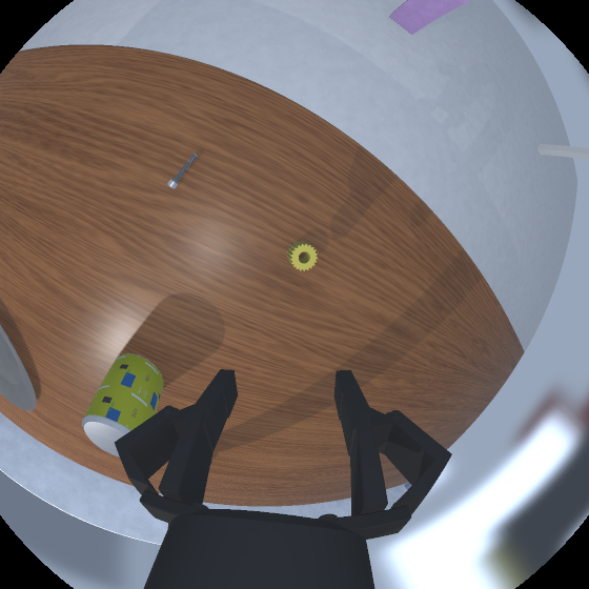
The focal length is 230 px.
* **straight-line distance the can at 123,401 to the bolt at 181,173:** 0.222 metres
* **farther of the bolt at 181,173 and the gear at 306,259:** the gear
* **the spot at pixel 288,295 to the gear at 306,259 straight line:** 0.045 metres
